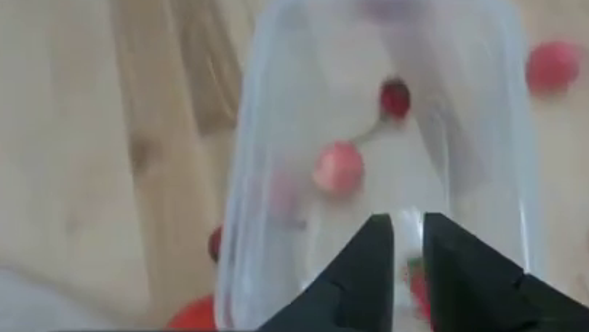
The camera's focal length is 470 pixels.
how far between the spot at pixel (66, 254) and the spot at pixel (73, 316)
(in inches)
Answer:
1.6 in
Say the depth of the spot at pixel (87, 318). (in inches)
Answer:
10.6 in
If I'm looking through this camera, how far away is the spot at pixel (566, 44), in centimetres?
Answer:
26.4 cm
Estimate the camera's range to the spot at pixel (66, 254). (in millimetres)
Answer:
294 mm
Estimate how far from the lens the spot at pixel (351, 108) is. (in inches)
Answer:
11.7 in
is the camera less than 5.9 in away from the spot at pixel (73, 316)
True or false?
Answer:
false
